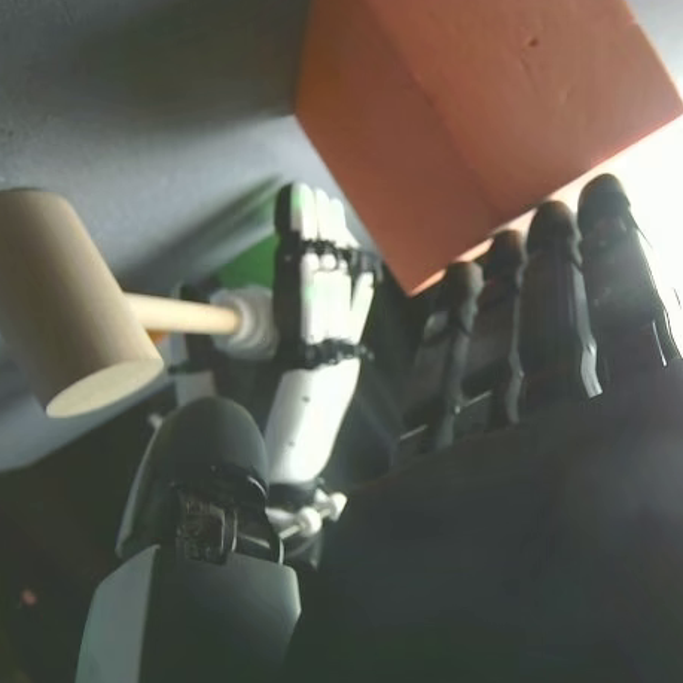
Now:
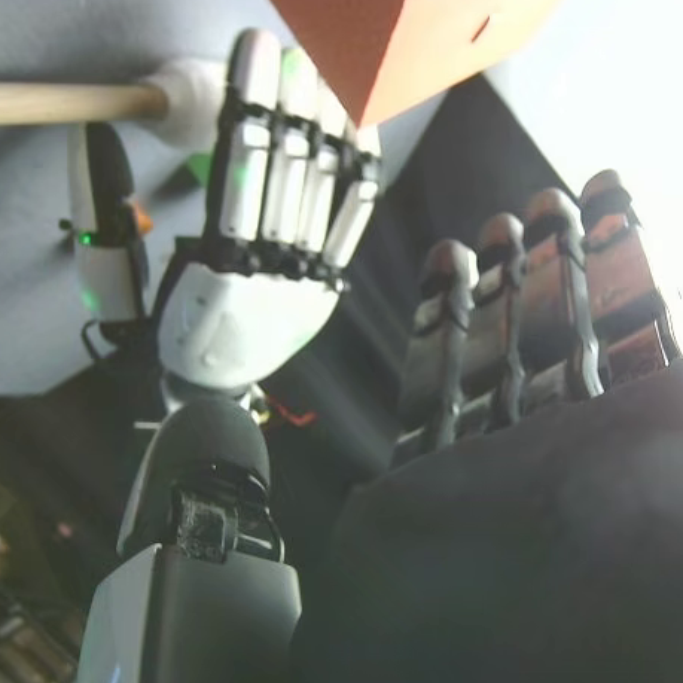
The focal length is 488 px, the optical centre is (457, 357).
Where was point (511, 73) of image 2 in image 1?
hidden
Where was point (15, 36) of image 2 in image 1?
[99, 211]
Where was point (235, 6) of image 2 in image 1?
[288, 165]
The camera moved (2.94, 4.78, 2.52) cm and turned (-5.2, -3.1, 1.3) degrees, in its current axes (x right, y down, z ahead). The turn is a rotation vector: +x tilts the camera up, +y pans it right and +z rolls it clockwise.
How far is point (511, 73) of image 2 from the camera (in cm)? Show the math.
In image 1: hidden, so can't triangulate
Depth ≈ 61.5 cm
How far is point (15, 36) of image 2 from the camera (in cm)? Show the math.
In image 1: (99, 211)
Lens distortion: too large to triangulate
Depth ≈ 18.6 cm
